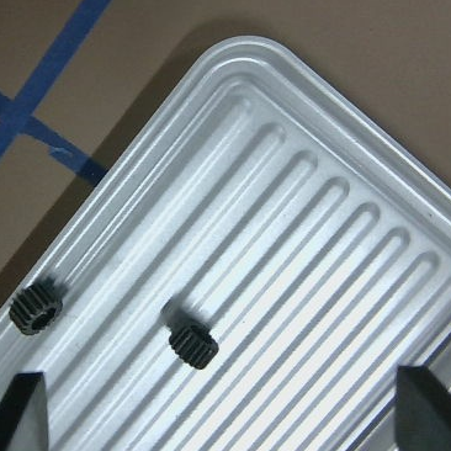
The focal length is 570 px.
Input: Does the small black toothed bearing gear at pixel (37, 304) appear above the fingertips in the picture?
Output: Yes
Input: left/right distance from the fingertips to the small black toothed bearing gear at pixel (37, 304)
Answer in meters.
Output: Left 0.071 m
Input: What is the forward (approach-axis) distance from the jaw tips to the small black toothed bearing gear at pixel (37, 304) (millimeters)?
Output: 86 mm
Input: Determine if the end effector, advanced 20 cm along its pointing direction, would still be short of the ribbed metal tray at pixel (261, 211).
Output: No
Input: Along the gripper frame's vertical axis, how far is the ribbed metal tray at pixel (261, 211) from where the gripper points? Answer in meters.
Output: Up 0.029 m
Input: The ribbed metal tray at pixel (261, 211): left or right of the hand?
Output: Right
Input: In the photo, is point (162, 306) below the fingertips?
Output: No
